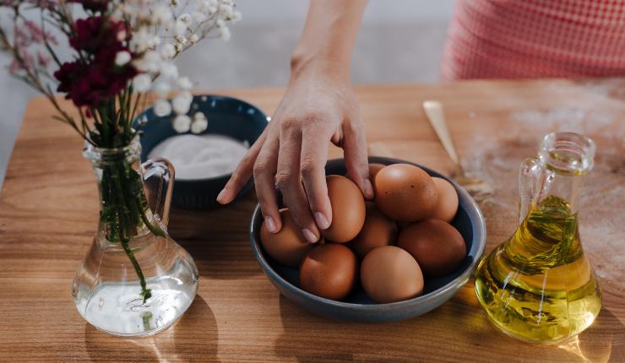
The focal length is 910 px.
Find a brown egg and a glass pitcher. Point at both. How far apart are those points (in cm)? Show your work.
Brown egg: pixel (345, 209), depth ≈ 79.2 cm
Glass pitcher: pixel (545, 251), depth ≈ 75.1 cm
Offset in the image plane ≈ 16.8 cm
Depth offset = 79.2 − 75.1 = 4.1 cm
Straight-line distance = √(offset in the image plane² + depth offset²) = √(16.8² + 4.1²) = 17.3 cm
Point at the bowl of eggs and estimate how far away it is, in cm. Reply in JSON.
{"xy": [377, 245], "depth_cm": 80.3}
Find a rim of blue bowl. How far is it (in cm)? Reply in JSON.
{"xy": [399, 304], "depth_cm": 74.0}
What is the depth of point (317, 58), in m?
0.934
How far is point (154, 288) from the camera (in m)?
0.769
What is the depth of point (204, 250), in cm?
88.6
